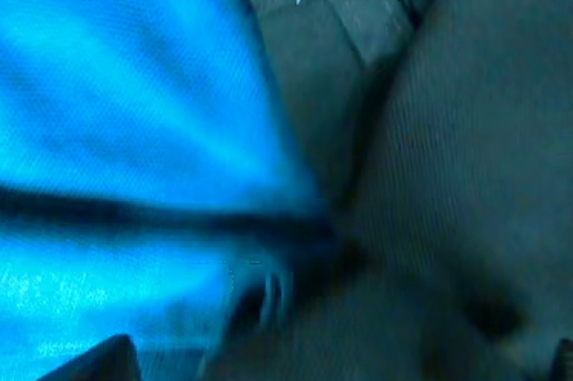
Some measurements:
the blue fabric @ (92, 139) left/right of gripper - Left.
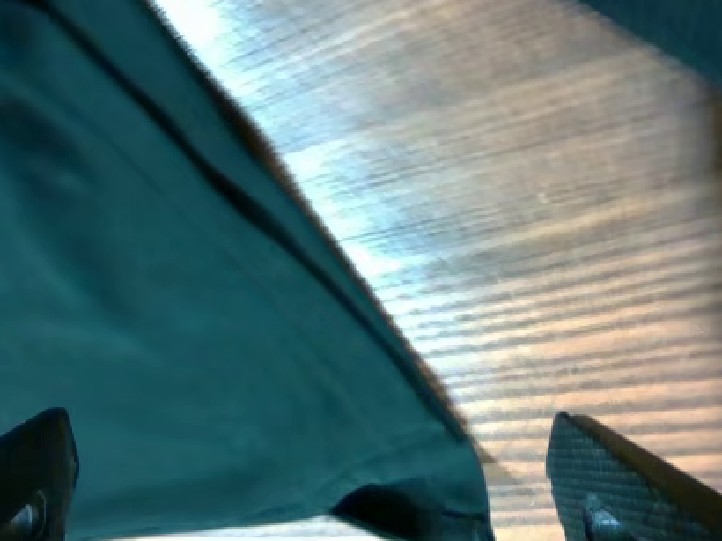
the cloth @ (44, 249) left/right of gripper - Left.
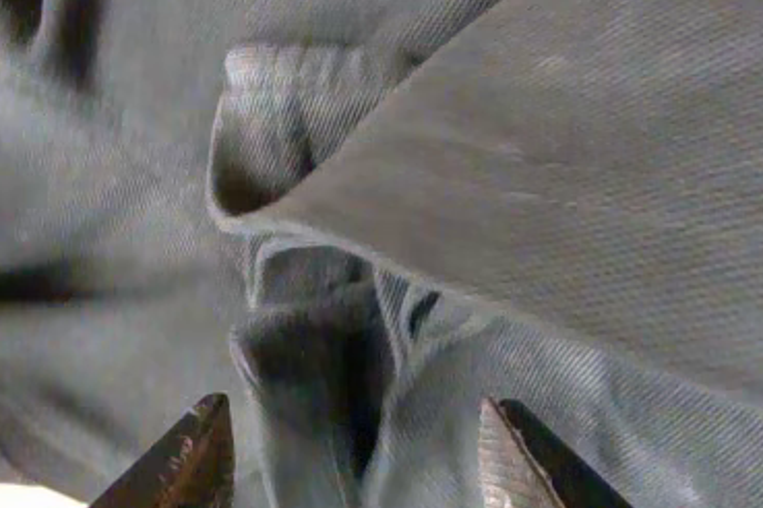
the black fabric @ (532, 118) left/right of gripper - Right.
